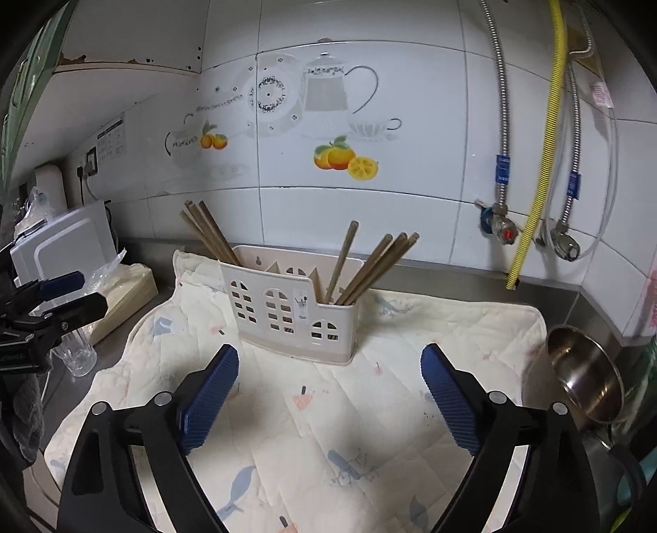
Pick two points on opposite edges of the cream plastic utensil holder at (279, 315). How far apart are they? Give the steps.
True span ≈ 15.4 cm
Edges: (283, 353), (294, 250)
Apparent span = √((294 − 283)² + (353 − 250)²) = 104 px
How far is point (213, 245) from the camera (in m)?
0.314
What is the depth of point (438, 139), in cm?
30.0
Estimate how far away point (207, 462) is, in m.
0.206
